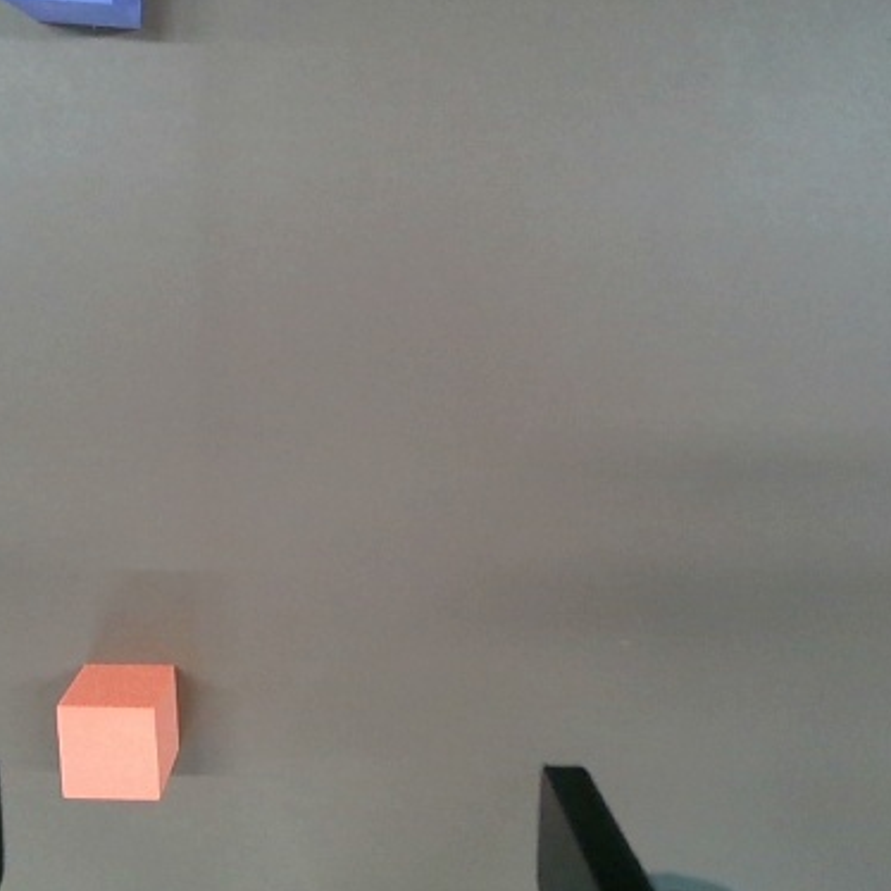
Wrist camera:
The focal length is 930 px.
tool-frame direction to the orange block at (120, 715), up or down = Down.
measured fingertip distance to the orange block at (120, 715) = 42.1cm.
